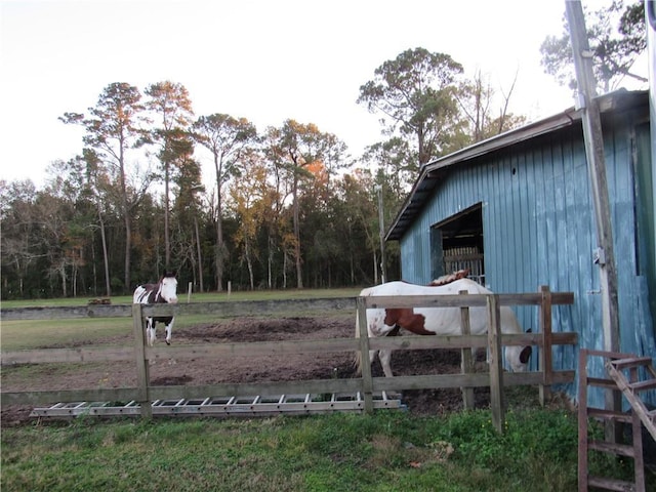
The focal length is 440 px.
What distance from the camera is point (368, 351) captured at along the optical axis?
14.3 feet

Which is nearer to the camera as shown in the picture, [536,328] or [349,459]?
[349,459]

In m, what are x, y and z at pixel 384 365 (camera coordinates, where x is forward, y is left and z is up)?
(5.75, -0.75, -1.57)

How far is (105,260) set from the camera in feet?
147

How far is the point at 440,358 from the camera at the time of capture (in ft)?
23.6

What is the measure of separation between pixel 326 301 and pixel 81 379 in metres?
4.39

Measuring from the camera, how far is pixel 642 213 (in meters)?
3.79

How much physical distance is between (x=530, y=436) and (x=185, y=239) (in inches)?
1747

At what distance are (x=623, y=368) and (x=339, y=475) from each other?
216 cm

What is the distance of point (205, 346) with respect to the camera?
4.42 m

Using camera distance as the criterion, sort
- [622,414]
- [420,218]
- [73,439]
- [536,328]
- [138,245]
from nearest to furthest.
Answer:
1. [622,414]
2. [73,439]
3. [536,328]
4. [420,218]
5. [138,245]

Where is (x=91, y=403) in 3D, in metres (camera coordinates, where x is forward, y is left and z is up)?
(4.93, 2.66, -1.77)

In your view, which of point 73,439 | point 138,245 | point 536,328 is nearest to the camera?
point 73,439

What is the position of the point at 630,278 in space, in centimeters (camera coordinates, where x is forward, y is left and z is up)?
(391, -271, -29)

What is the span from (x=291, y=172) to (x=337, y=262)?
35.4 ft

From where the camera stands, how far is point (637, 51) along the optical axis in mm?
14344

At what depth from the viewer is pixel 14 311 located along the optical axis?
4605 millimetres

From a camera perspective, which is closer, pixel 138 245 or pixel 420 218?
pixel 420 218

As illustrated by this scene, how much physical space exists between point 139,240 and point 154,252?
1904mm

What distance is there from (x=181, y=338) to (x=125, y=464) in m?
7.77

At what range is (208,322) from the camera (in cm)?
1444

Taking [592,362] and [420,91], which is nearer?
[592,362]

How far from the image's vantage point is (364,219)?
142 ft
